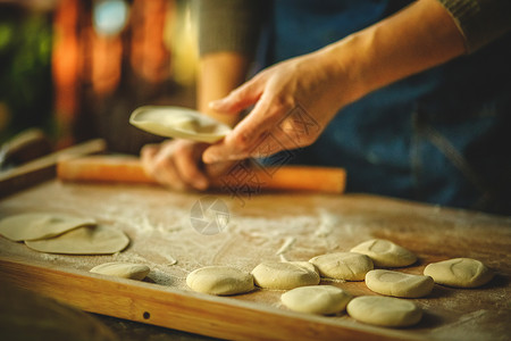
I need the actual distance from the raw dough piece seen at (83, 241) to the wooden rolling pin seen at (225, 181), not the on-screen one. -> roughly 26.3 cm
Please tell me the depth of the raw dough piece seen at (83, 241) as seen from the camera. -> roughly 70.8 cm
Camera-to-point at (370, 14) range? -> roughly 88.1 cm
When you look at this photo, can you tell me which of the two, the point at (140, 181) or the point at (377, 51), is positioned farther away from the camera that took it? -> the point at (140, 181)
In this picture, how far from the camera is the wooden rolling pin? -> roughly 93.0 cm
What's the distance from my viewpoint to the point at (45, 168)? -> roughly 95.0 cm
